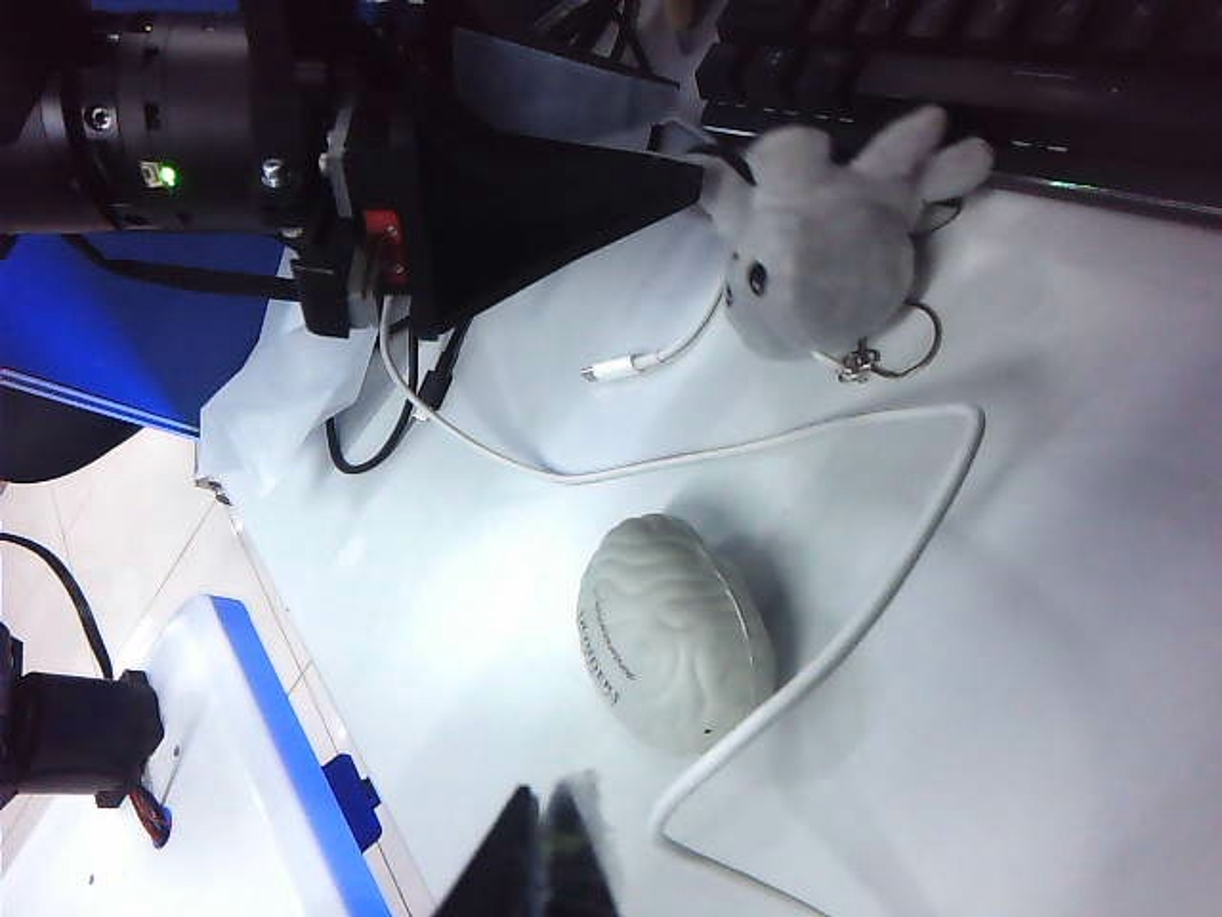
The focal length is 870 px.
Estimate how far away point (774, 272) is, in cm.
24.6
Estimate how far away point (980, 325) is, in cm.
26.0
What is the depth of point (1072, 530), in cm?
23.0
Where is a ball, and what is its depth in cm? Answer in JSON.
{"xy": [671, 631], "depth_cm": 24.1}
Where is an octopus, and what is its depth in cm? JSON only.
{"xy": [831, 230], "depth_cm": 24.3}
